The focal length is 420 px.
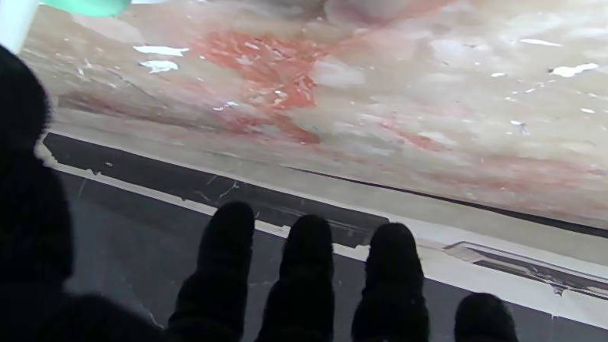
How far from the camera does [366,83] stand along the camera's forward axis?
0.229m

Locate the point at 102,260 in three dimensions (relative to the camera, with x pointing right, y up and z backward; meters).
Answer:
(-0.301, -0.134, -0.600)

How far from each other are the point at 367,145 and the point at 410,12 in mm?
201

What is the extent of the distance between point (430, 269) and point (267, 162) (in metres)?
0.245

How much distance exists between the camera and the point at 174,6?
18.7 centimetres

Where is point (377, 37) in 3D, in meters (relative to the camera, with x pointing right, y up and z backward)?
(0.030, 0.056, -0.181)

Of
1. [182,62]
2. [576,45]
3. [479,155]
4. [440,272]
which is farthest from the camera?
[440,272]

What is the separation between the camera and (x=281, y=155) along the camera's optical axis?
509 mm

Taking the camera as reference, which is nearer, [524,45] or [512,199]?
[524,45]

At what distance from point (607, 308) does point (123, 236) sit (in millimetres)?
601

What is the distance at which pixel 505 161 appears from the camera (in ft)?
1.044

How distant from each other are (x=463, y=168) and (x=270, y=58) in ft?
0.692

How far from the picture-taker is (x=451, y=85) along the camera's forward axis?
0.213 meters

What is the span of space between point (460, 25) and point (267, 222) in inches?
17.48

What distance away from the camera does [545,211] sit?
46.6cm

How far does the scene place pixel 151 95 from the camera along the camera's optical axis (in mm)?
363

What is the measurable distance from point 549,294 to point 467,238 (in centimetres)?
9.6

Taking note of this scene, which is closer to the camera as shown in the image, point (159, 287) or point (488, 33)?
point (488, 33)

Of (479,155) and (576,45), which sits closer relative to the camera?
(576,45)

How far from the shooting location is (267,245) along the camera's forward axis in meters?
0.570

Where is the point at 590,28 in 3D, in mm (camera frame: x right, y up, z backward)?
(94, 47, -149)

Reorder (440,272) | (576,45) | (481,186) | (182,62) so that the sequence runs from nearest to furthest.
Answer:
(576,45)
(182,62)
(481,186)
(440,272)

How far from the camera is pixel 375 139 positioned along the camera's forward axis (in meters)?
0.329
